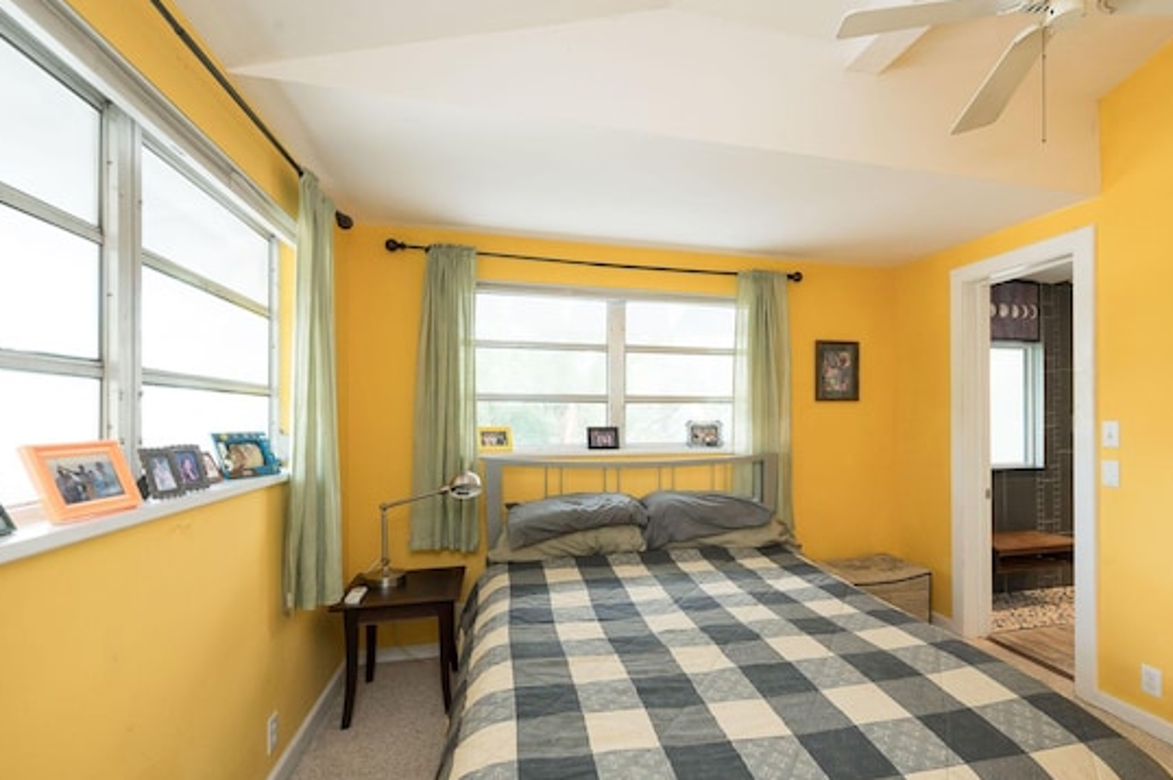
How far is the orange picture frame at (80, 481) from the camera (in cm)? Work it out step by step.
Edge pixels: (18, 450), (142, 501)
Real size ≈ 29.2 cm
Size in pixels = √((142 − 18)² + (501 − 450)²) = 134 px
Focal length ≈ 540 px
Distance = focal length × real size / size in pixels = 540 × 29.2 / 134 = 117.7 cm
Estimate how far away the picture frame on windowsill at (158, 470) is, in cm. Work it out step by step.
Edge pixels: (160, 447), (160, 498)
Real size ≈ 13.7 cm
Size in pixels = 498 − 447 = 51 px
Distance = focal length × real size / size in pixels = 540 × 13.7 / 51 = 145.1 cm
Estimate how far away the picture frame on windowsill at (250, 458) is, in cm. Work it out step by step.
Edge pixels: (216, 457), (277, 458)
Real size ≈ 22.2 cm
Size in pixels = √((277 − 216)² + (458 − 457)²) = 61 px
Distance = focal length × real size / size in pixels = 540 × 22.2 / 61 = 196.5 cm
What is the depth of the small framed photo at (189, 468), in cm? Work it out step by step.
Edge pixels: (183, 444), (196, 490)
Real size ≈ 14.0 cm
Size in pixels = √((196 − 183)² + (490 − 444)²) = 48 px
Distance = focal length × real size / size in pixels = 540 × 14.0 / 48 = 157.5 cm
